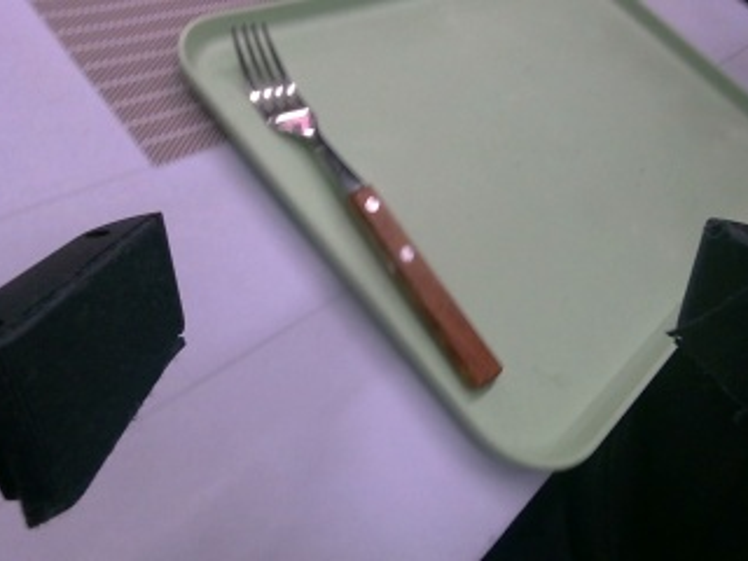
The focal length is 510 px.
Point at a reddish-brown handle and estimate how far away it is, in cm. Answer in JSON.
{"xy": [480, 368], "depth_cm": 19.9}
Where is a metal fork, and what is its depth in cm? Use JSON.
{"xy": [284, 108], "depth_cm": 24.9}
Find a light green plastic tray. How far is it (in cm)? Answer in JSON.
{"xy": [550, 139], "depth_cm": 30.3}
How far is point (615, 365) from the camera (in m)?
0.23
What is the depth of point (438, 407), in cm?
19.8
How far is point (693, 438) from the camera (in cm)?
23.2
